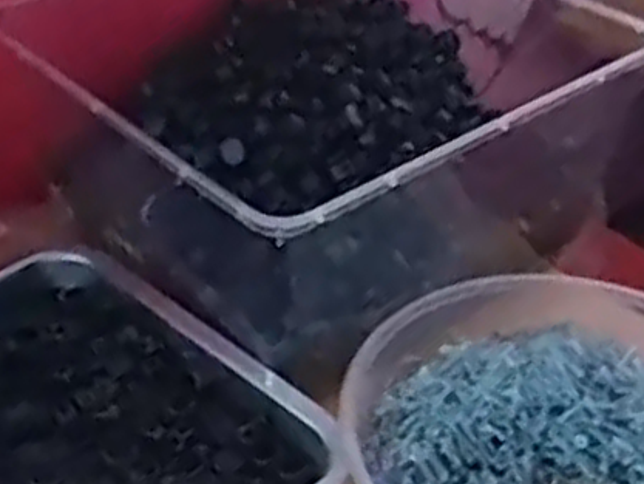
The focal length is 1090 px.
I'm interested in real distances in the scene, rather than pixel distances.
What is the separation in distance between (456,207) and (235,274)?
0.149 m

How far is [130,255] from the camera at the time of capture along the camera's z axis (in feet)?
2.073

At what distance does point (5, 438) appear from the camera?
539mm

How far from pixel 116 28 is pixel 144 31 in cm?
2.0

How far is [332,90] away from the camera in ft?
2.172

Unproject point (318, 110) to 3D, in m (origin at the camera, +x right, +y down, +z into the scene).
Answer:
(-0.002, -0.077, 0.650)

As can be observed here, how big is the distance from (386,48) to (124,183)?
0.190 meters

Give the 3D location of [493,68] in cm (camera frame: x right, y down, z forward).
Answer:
(16.0, -16.1, 104.5)

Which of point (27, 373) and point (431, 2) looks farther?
point (431, 2)

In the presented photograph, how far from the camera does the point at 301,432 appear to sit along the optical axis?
0.537 meters

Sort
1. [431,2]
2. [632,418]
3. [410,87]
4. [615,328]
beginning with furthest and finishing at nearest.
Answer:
[431,2] > [410,87] > [615,328] > [632,418]

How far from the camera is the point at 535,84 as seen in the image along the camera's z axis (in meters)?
1.075

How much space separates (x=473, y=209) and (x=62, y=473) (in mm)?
298

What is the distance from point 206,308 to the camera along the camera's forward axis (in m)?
0.595

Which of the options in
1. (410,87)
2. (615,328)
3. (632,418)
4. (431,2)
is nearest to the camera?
(632,418)

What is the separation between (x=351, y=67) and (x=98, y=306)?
225 mm

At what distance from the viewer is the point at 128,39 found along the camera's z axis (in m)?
0.760

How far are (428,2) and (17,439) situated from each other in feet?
1.848

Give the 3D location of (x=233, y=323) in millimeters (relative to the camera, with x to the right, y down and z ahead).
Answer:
(-47, 44, 583)

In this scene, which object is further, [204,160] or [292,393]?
[204,160]

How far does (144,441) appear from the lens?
1.778ft

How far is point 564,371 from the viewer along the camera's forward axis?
21.01 inches
